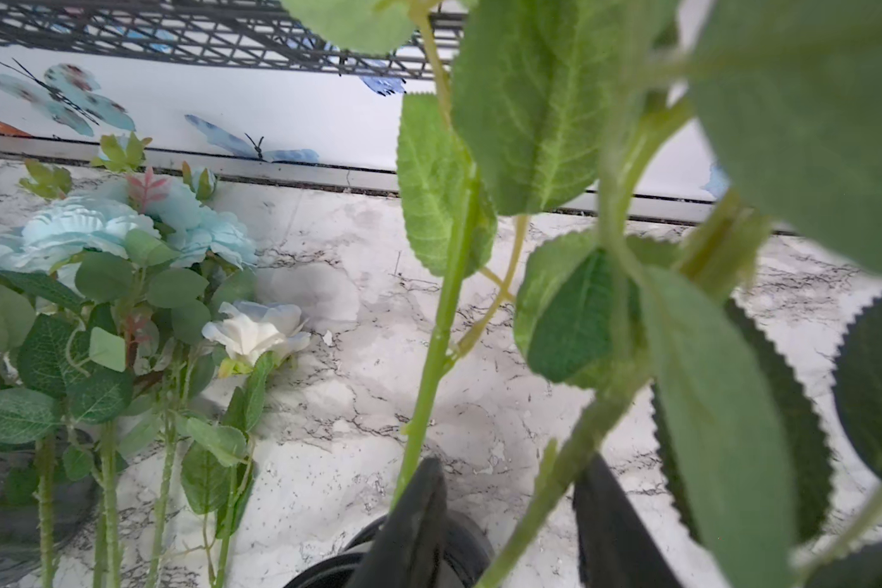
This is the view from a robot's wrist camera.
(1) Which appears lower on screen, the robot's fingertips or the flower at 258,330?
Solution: the robot's fingertips
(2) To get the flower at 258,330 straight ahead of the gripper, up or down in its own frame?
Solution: down
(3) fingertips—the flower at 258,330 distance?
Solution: ~0.31 m
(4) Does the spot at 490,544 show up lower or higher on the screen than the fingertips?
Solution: lower
